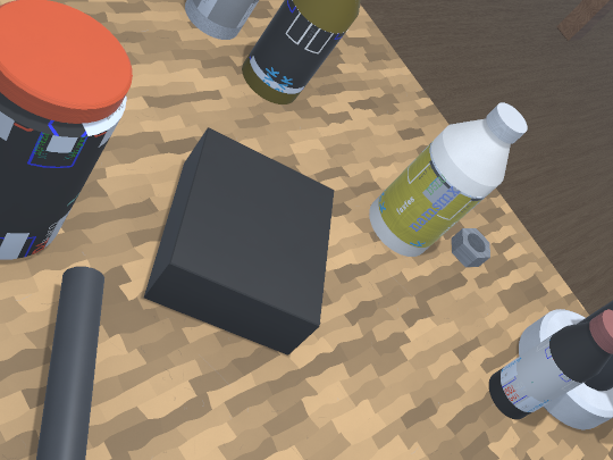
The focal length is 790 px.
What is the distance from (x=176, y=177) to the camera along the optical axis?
59.8cm

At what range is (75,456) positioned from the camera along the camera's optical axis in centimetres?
41.7

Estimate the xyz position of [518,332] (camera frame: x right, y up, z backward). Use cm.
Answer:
(19.2, -9.2, -70.6)

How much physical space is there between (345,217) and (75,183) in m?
0.276

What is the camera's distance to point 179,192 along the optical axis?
1.867ft

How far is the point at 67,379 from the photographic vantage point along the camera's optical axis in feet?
1.438

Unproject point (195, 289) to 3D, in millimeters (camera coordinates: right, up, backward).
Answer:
(-71, -38, -510)

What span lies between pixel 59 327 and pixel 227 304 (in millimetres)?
107

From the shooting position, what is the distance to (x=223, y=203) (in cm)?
54.4

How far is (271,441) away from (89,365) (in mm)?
131

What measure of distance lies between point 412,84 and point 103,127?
499 millimetres

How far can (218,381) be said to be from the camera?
516 mm

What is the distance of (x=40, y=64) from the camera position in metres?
0.395

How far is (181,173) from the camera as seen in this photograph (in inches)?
23.69

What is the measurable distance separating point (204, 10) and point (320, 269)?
0.923 ft

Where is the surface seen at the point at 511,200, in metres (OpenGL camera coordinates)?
(0.609, 0.088, -2.318)

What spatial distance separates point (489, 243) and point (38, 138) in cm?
48.0

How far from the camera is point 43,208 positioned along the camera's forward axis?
0.451 meters
